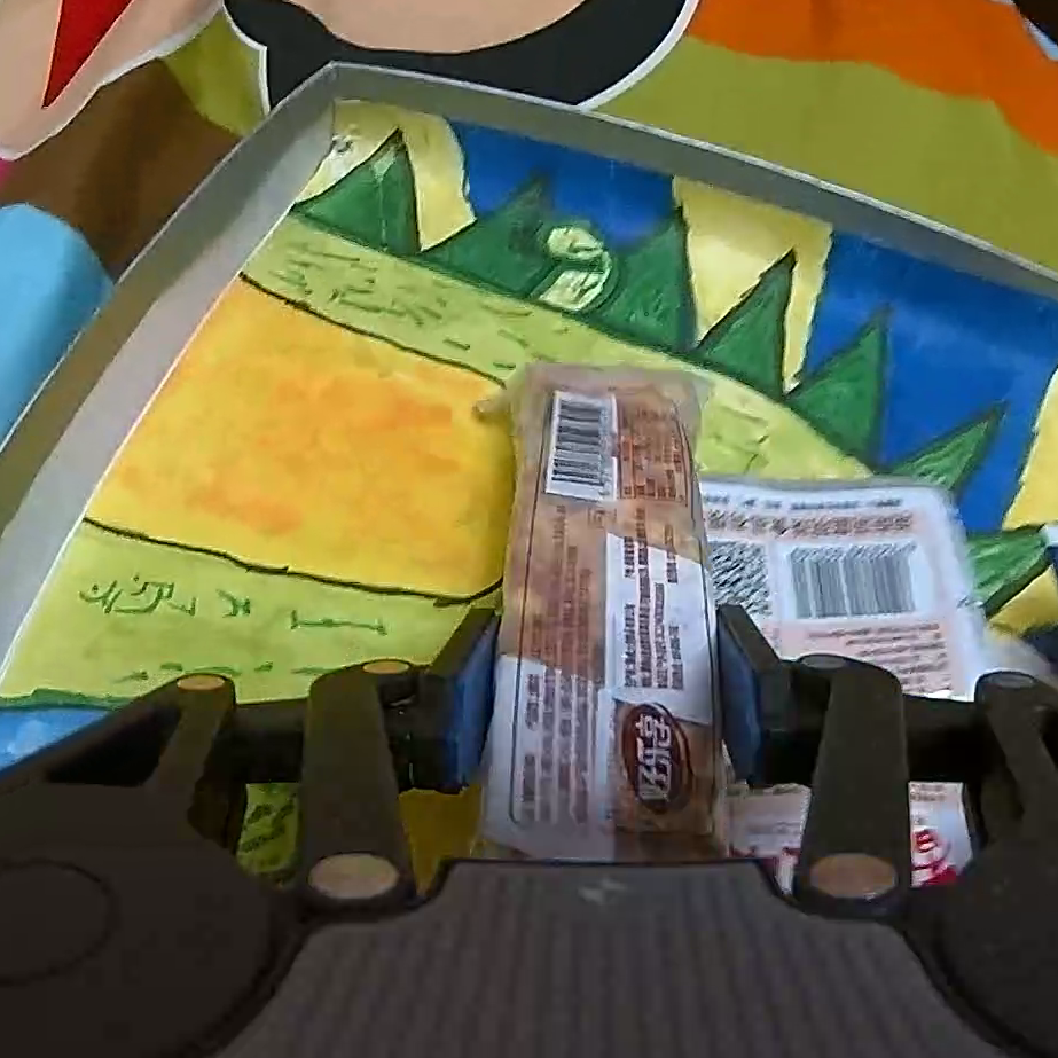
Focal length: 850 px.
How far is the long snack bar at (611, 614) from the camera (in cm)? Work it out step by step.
Physical size ≈ 3.6 cm
Edges: (503, 611), (714, 618)
Size in the image = √((714 - 503)² + (618 - 611)²) = 211 px
Distance = focal length · physical size / size in the image = 850 · 3.6 / 211 = 14.5 cm
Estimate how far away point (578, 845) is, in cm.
11.6
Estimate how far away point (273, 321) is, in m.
0.23
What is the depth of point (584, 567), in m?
0.15
